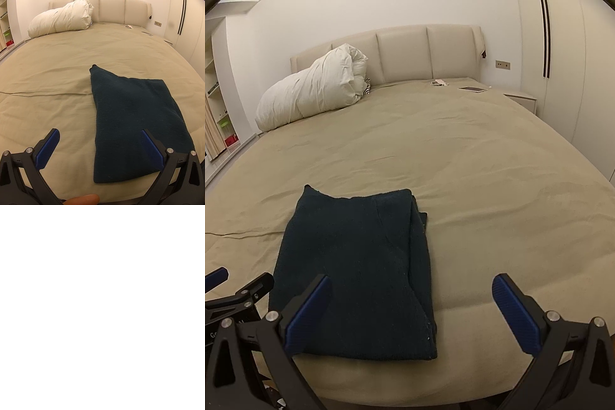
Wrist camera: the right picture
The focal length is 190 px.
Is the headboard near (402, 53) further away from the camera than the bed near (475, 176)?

Yes.

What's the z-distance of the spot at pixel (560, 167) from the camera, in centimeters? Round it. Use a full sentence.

The range from the camera to the spot at pixel (560, 167) is 39 cm.

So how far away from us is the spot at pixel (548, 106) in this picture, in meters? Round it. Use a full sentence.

From where the picture was taken, the spot at pixel (548, 106) is about 1.33 m away.

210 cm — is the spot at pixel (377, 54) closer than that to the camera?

Yes.

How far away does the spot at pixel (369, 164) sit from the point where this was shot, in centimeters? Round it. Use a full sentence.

The depth of the spot at pixel (369, 164) is 50 cm.

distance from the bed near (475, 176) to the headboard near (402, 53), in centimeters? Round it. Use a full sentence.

A straight line from the bed near (475, 176) to the headboard near (402, 53) would be 170 cm long.

